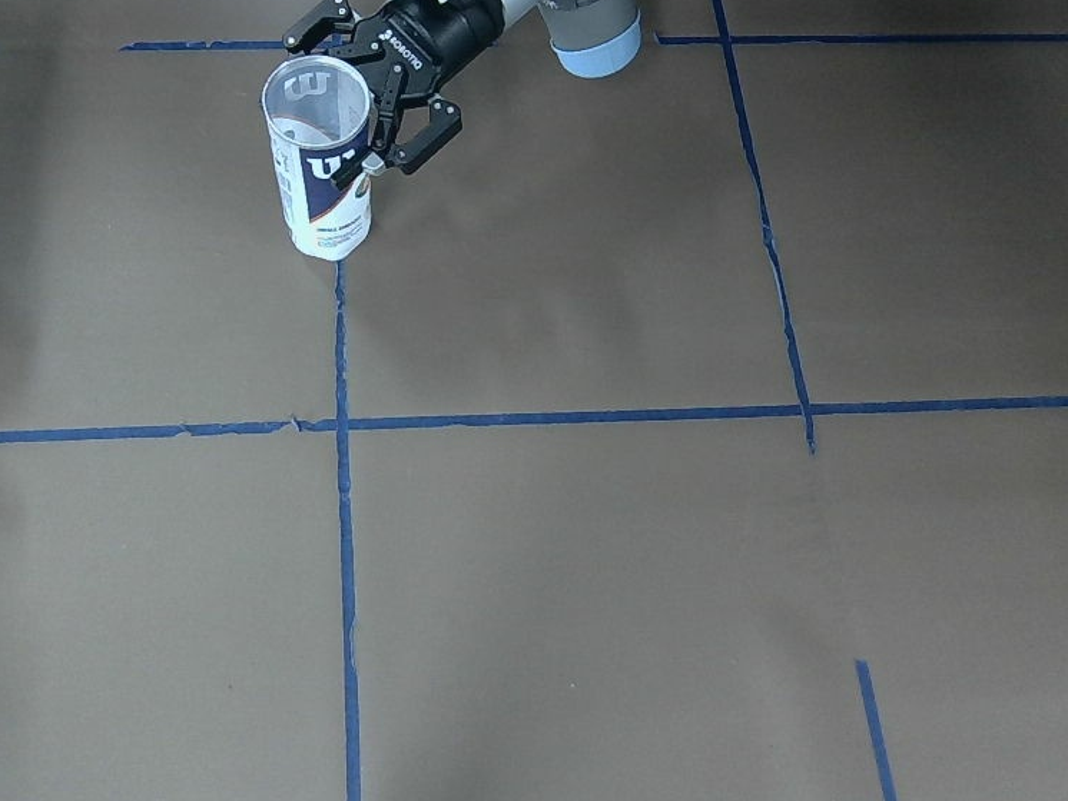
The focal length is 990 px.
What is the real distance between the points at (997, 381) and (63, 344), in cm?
82.2
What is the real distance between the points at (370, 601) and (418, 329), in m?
0.236
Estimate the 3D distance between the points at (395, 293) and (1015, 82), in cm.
68.4
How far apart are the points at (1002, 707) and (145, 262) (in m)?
0.788
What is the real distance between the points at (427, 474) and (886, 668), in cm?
38.9
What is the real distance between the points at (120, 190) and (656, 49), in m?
0.551
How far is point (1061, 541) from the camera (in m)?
0.818
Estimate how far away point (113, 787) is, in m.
0.718
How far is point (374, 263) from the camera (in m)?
0.895
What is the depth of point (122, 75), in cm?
96.9
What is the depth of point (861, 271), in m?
0.919
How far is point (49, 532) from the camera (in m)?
0.786
